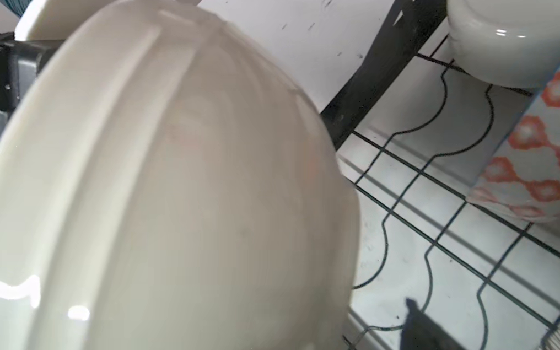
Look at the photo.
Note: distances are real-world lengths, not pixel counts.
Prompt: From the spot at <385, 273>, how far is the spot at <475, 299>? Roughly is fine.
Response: Roughly 5 centimetres

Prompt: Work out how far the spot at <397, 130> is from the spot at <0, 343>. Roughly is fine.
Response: Roughly 32 centimetres

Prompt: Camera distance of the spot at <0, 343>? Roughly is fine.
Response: Roughly 6 centimetres

